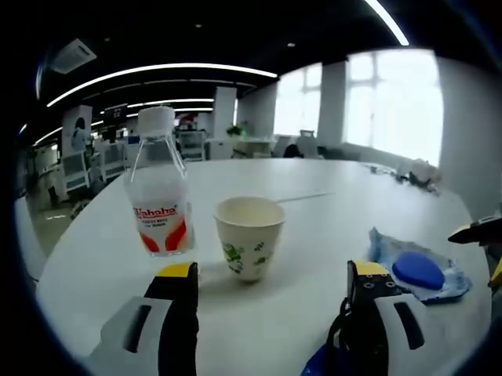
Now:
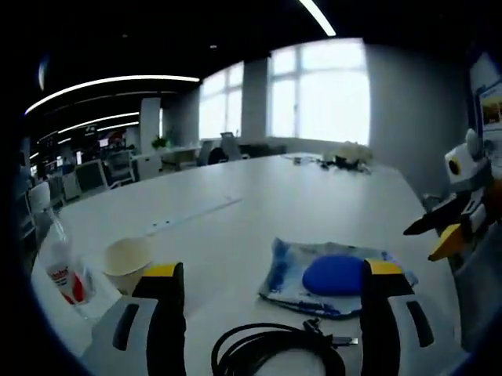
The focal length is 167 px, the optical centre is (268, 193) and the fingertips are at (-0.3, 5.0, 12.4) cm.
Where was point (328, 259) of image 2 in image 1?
[410, 255]
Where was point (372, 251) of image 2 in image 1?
[441, 257]
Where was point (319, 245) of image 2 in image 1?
[403, 242]
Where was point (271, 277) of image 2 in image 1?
[370, 259]
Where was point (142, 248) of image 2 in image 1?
[272, 208]
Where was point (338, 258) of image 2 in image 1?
[417, 256]
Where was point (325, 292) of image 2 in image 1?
[410, 280]
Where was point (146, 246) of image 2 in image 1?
[276, 206]
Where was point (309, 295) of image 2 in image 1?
[398, 280]
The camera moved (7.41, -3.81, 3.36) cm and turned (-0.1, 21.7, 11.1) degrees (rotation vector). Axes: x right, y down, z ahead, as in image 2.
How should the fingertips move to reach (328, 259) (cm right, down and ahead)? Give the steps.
In image 1: (410, 255)
Lens distortion: noticeable, but triangulation still works here
Without the rotation = (410, 255) rotated by (0.1, -21.7, -11.1) degrees = (331, 225)
Disparity in y = 225 - 259 = -34 px
Pixels from centre = 225 - 193 = 32 px
Depth = (focal length * move down - pixels from centre * move ahead) / disparity = (167 * (-3.81) - 32 * 3.36) / (-34) = (-636.27 - 107.52) / (-34) = -743.79 / (-34) = 21.9 cm
Right of the camera: about 8.8 cm
Down from the camera: about 9.8 cm
From the fingertips = (right, down, depth) - fingertips = (8.8, 9.8, 21.9) - (-0.3, 5.0, 12.4) = (9.1, 4.8, 9.5) cm
Would the fingertips close on that exact spot? no
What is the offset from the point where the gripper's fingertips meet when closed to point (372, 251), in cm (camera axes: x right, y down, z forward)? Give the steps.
In image 1: (441, 257)
Lens distortion: noticeable, but triangulation still works here
Without the rotation = (441, 257) rotated by (0.1, -21.7, -11.1) degrees = (350, 220)
Disparity in y = 220 - 251 = -31 px
Pixels from centre = 220 - 193 = 27 px
Depth = (focal length * move down - pixels from centre * move ahead) / disparity = (167 * (-3.81) - 27 * 3.36) / (-31) = (-636.27 - 90.72) / (-31) = -726.99 / (-31) = 23.5 cm
Right of the camera: about 18.2 cm
Down from the camera: about 10.2 cm
From the fingertips = (right, down, depth) - fingertips = (18.2, 10.2, 23.5) - (-0.3, 5.0, 12.4) = (18.5, 5.2, 11.1) cm
Would the fingertips close on that exact spot? no
